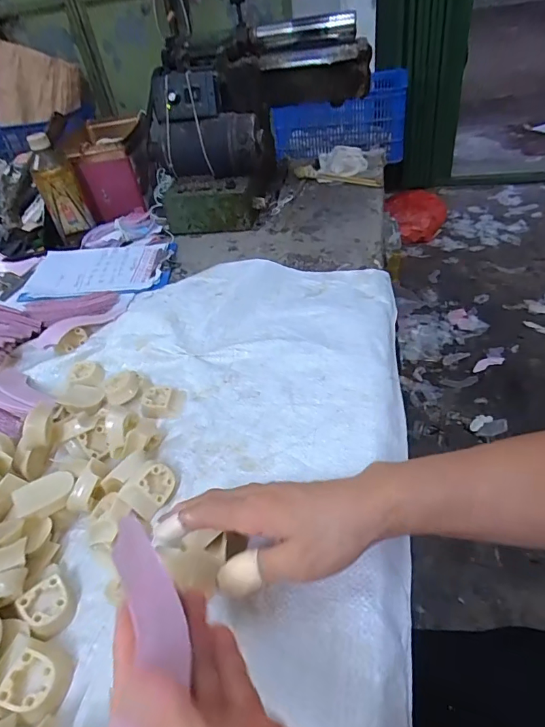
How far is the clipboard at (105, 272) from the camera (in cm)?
69.3
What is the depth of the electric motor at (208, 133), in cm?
71.8
